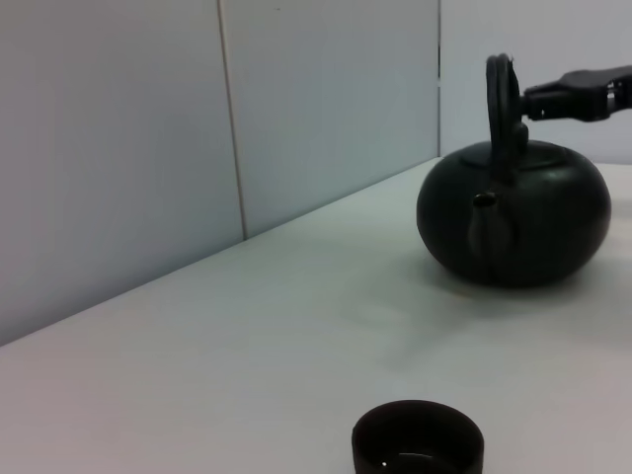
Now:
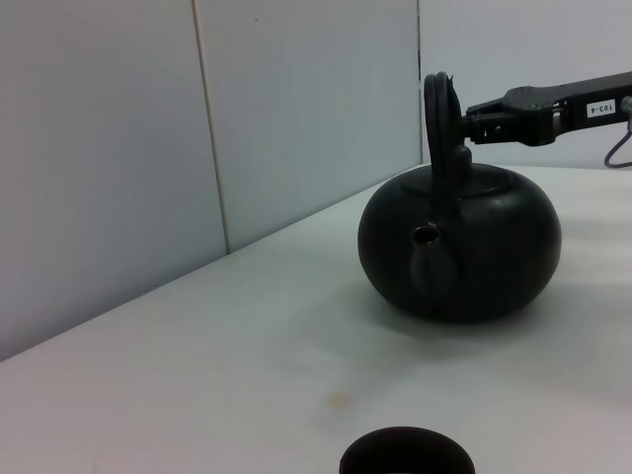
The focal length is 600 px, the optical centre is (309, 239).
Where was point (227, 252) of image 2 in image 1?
[245, 237]
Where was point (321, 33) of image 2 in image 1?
[343, 25]
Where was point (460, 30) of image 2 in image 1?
[481, 26]
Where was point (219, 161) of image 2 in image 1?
[240, 147]
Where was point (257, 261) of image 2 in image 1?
[274, 246]
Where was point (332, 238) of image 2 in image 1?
[348, 227]
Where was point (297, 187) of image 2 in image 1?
[315, 176]
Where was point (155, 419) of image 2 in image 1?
[175, 387]
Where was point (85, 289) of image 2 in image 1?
[108, 267]
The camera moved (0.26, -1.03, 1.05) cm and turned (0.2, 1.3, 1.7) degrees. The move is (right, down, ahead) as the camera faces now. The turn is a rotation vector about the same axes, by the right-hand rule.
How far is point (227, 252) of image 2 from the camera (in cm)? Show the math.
Match in image 1: (245, 237)
Lens distortion: small
Without the rotation = (245, 237) rotated by (-0.2, -1.3, -1.7) degrees = (231, 241)
Parallax in y = 241 - 252 = -11 px
Pixels from centre = 241 - 239 = 2 px
Depth = (focal length · move down - pixels from centre · move ahead) / parallax = (600 · (-1.03) - 2 · 1.05) / (-11) = (-618 - 2.1) / (-11) = -620.1 / (-11) = 56.4 cm
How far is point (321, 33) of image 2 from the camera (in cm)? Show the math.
Match in image 1: (343, 25)
Lens distortion: small
Without the rotation = (343, 25) rotated by (-0.2, -1.3, -1.7) degrees = (323, 27)
Parallax in y = 27 - 33 = -6 px, too small to triangulate
Estimated depth ≈ 63.0 cm
